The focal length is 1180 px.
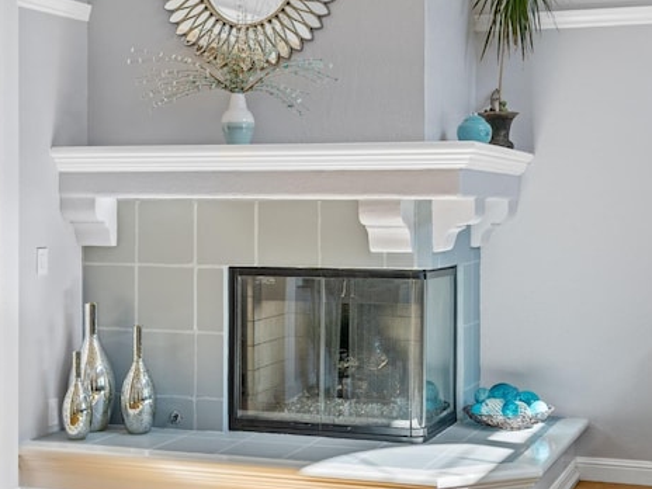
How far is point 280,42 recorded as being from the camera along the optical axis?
4.77 metres

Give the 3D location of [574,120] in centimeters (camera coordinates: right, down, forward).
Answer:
(109, -54, 514)

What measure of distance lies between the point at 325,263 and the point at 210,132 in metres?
0.72

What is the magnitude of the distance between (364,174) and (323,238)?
48 cm

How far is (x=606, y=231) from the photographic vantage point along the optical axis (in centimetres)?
512

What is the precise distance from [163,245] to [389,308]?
1.01 metres

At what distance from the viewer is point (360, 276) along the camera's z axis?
187 inches

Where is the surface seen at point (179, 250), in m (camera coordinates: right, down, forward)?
(-0.62, 0.03, 4.98)

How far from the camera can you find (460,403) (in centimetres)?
508

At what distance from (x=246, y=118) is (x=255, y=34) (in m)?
0.40

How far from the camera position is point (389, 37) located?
4603mm

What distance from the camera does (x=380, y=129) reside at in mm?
4625

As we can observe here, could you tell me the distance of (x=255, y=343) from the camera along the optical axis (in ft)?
16.2

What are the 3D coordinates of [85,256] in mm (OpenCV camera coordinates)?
(-1035, 52, 5090)

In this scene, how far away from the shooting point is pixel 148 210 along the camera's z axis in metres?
5.01

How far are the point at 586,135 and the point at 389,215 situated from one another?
118 centimetres

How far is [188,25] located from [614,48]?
5.97ft

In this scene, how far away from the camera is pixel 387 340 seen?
4751 millimetres
